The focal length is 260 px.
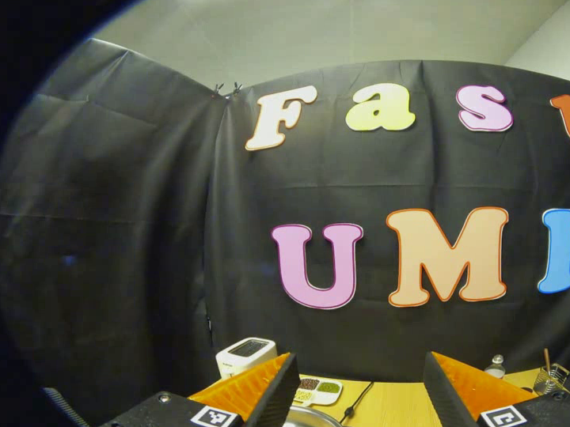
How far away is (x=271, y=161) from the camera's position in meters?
0.86

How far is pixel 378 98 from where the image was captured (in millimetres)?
713

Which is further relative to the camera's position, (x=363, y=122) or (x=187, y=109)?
(x=187, y=109)

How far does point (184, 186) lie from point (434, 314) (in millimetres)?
975

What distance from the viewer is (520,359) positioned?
0.37m

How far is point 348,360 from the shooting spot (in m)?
0.64

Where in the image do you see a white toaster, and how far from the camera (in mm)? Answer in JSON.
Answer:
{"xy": [247, 353], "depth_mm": 654}

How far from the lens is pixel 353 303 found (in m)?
0.65

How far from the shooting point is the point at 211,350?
90.9 centimetres

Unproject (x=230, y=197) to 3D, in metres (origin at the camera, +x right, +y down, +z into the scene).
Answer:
(-0.205, -0.071, 0.933)

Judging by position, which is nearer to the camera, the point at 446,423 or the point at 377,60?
the point at 446,423

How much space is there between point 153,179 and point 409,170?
839 millimetres

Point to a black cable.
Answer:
(351, 409)

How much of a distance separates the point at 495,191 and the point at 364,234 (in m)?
0.39

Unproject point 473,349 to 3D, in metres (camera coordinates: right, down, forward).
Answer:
(0.498, 0.432, 0.456)

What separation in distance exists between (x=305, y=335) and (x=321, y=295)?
6.74 inches

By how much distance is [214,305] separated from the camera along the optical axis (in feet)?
2.96

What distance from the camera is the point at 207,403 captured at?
0.250 ft

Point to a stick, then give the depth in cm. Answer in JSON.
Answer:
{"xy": [547, 357], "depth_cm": 27.0}

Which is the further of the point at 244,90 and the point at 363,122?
the point at 244,90
